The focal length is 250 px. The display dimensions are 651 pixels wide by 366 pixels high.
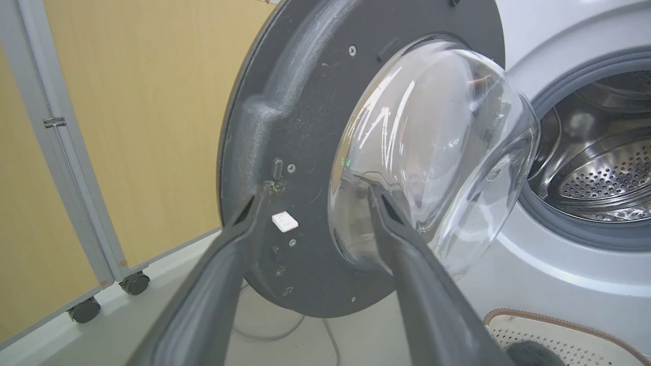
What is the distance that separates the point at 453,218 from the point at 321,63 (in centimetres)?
20.8

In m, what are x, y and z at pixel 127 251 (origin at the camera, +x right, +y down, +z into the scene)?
(-0.524, 0.201, 0.646)

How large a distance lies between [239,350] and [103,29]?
0.751 metres

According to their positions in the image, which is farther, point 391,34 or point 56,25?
point 56,25

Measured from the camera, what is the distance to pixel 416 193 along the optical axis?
0.233 meters

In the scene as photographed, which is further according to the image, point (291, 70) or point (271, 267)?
point (271, 267)

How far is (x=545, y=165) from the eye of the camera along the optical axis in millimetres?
743

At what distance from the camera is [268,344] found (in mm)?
587

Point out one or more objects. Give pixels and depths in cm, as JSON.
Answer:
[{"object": "door", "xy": [305, 101], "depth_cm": 19.8}]

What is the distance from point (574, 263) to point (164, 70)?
0.979 metres

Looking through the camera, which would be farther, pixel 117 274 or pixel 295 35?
pixel 117 274

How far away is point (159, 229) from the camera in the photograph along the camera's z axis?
27.33 inches

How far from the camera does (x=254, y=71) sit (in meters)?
0.190

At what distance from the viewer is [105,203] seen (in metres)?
0.573

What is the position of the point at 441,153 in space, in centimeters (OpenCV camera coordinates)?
(11.3, -2.3, 24.1)

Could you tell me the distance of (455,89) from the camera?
237 mm

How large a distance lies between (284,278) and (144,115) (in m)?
0.566

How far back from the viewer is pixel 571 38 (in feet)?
1.240
